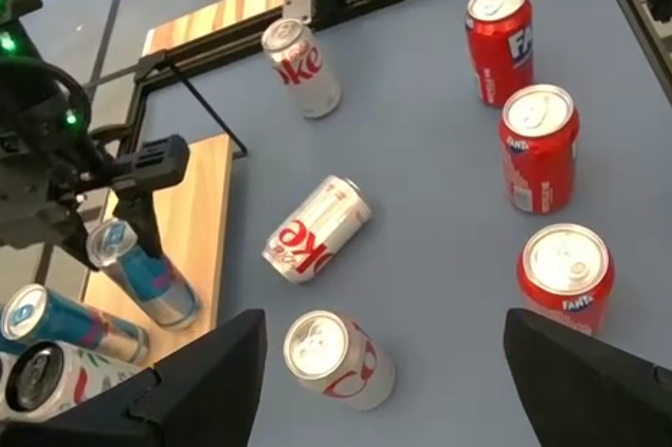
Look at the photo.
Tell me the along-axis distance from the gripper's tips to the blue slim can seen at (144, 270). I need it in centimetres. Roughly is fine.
29
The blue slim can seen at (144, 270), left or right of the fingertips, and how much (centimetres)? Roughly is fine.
left 19
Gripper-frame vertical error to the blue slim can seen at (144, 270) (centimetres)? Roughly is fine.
down 11
